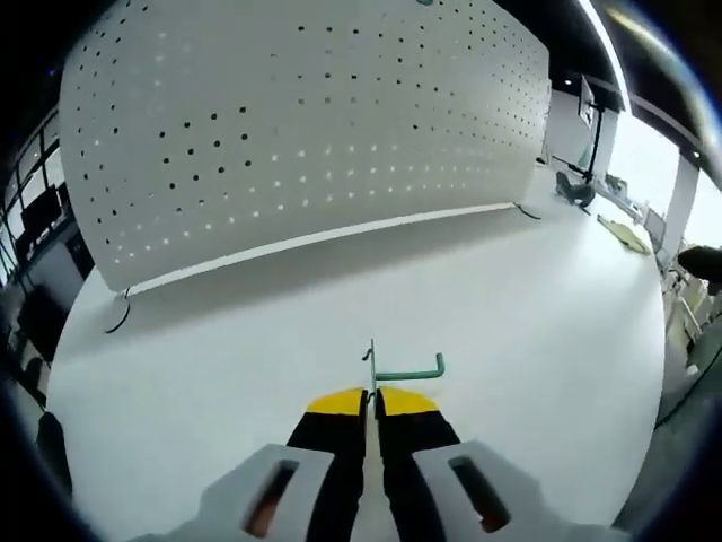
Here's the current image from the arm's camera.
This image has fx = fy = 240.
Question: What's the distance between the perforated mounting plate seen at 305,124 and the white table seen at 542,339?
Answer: 0.291 meters.

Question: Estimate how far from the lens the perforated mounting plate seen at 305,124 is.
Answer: 0.181 meters.

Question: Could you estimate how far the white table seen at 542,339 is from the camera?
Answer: 0.167 meters.

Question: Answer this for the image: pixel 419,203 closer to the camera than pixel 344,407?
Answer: No.

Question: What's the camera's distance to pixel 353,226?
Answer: 0.277 meters.

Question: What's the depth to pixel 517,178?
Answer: 0.363 meters.

